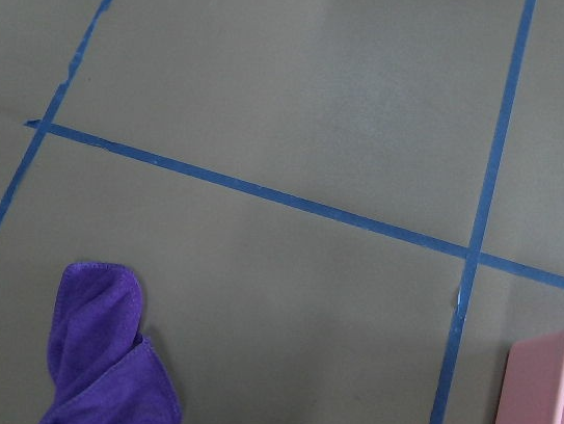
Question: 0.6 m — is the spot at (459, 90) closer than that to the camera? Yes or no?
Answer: yes

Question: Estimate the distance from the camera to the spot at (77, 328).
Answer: 0.379 m

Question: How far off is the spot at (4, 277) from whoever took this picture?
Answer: 0.414 m

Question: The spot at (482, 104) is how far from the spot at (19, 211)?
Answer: 0.430 m

